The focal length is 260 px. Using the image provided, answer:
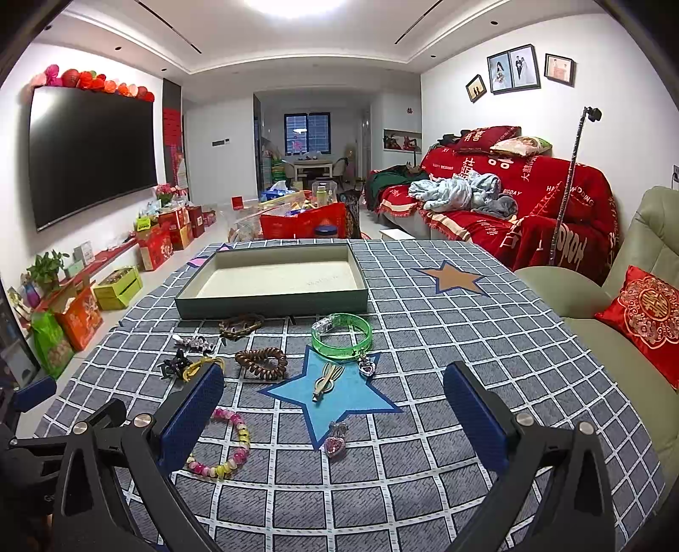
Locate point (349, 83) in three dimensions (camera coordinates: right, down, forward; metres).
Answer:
(0.295, -3.675, 3.552)

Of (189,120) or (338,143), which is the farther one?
(338,143)

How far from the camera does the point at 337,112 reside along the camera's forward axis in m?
5.044

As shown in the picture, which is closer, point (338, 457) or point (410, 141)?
point (338, 457)

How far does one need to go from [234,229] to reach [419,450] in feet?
3.644

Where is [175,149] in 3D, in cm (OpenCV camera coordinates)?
(-229.2, -205.3, 288.5)

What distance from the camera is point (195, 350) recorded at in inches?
11.59

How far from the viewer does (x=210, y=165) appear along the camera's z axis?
4.129 metres

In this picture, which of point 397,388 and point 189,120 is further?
point 189,120

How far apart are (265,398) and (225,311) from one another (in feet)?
0.539

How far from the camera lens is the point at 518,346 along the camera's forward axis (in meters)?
0.281

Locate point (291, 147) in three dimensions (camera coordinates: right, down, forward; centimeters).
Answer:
(-95.4, -332.2, 536.8)

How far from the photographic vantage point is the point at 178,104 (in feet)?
8.840

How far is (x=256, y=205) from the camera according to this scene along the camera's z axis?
1.114m

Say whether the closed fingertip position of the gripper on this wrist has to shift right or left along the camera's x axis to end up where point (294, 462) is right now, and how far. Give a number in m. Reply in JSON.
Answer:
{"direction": "left", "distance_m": 0.032}

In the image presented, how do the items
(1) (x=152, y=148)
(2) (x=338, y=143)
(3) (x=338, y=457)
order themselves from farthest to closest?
(2) (x=338, y=143)
(1) (x=152, y=148)
(3) (x=338, y=457)

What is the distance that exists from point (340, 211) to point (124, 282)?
5.288ft

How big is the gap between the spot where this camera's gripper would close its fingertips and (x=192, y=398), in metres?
0.072

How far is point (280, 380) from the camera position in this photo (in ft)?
0.849

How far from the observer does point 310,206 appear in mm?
1258

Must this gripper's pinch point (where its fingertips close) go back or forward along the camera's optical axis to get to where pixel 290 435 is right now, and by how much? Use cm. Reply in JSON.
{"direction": "forward", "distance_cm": 7.0}

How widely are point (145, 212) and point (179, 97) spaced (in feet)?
6.995

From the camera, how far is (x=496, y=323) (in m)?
0.331

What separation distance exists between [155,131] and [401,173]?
10.501ft

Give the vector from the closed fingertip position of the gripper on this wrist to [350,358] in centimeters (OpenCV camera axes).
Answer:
(1.9, 4.0, 15.8)

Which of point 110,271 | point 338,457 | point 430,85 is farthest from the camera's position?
point 430,85

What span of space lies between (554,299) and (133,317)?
92.2 centimetres
